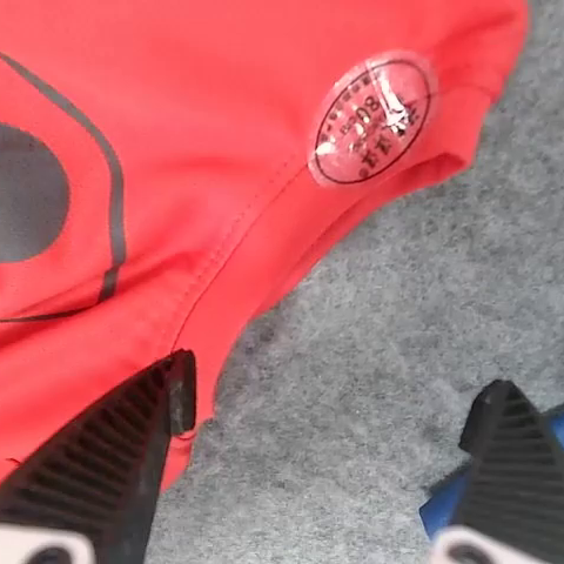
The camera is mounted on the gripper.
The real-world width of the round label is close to 25 mm.
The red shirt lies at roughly 147 mm from the camera.
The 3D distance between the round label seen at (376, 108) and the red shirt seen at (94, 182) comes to 78 mm.
